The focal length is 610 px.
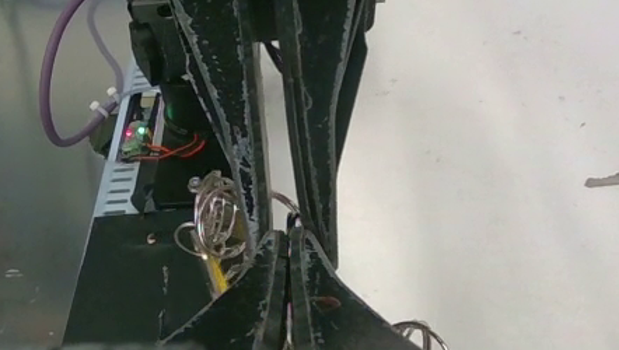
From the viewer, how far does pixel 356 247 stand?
0.43 metres

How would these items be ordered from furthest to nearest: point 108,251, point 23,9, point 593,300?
point 23,9
point 108,251
point 593,300

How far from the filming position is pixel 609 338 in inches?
14.98

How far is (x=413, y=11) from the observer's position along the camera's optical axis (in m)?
0.63

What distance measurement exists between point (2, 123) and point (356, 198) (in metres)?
0.33

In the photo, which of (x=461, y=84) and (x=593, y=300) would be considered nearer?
(x=593, y=300)

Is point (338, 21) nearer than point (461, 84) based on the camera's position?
Yes

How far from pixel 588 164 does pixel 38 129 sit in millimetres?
468

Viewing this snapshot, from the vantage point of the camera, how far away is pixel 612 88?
53.3cm

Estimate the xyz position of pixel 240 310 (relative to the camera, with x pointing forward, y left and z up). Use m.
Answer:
(0.093, 0.011, -0.021)

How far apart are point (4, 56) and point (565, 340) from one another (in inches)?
22.60

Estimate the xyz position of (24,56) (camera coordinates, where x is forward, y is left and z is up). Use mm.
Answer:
(611, 293, 121)

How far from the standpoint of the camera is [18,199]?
0.48 metres

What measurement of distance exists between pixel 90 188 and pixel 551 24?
460 millimetres

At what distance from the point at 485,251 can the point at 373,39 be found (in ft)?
0.86

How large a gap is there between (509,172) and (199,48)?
15.09 inches

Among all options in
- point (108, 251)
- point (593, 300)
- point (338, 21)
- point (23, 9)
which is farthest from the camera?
point (23, 9)

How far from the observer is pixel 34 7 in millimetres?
671

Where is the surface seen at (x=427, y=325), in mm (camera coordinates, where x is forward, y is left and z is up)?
(391, -76, -97)

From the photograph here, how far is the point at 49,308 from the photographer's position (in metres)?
0.41

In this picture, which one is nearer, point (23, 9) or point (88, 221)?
point (88, 221)

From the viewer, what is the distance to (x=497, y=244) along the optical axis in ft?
1.41

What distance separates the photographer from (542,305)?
39.7 centimetres
